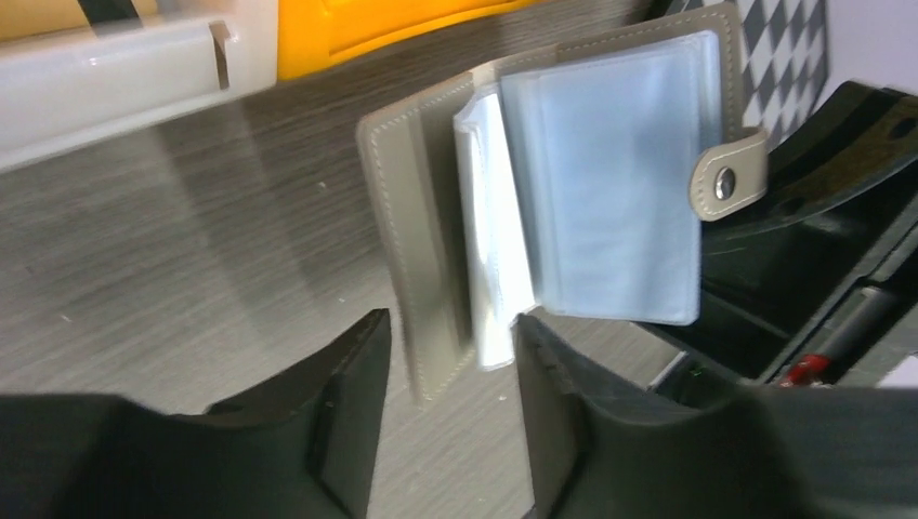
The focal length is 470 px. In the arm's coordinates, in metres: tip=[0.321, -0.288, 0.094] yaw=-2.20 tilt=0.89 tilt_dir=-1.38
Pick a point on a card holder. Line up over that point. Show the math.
Card holder: at (409, 140)
Going straight down, the gripper lands at: (449, 317)
Gap right in the picture ~ -0.014 m
Gap up in the picture ~ 0.055 m
Picture right, in the arm's axes = (cos(yaw), sin(yaw)) = (cos(-2.20), sin(-2.20)) = (-0.589, -0.808)
Picture up, in the arm's axes = (-sin(yaw), cos(yaw)) = (0.808, -0.589)
Move = gap right * picture right + gap up * picture up = -0.014 * (-0.589, -0.808) + 0.055 * (0.808, -0.589) = (0.053, -0.021) m
New position = tip + move = (0.321, -0.288) + (0.053, -0.021) = (0.374, -0.309) m
Distance to move = sqrt(0.053**2 + (-0.021)**2) = 0.057 m
Lined up to begin with (within 0.02 m)? 0.057 >= 0.02, so no
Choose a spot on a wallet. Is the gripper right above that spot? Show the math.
Wallet: at (552, 168)
Going straight down, the gripper lands at: (449, 317)
Gap right in the picture ~ 0.044 m
Gap up in the picture ~ 0.046 m
Picture right, in the arm's axes = (cos(yaw), sin(yaw)) = (cos(-2.20), sin(-2.20)) = (-0.589, -0.808)
Picture up, in the arm's axes = (-sin(yaw), cos(yaw)) = (0.808, -0.589)
Move = gap right * picture right + gap up * picture up = 0.044 * (-0.589, -0.808) + 0.046 * (0.808, -0.589) = (0.011, -0.063) m
New position = tip + move = (0.321, -0.288) + (0.011, -0.063) = (0.332, -0.351) m
Distance to move = sqrt(0.011**2 + (-0.063)**2) = 0.064 m
Lined up (within 0.02 m)? 0.064 >= 0.02, so no
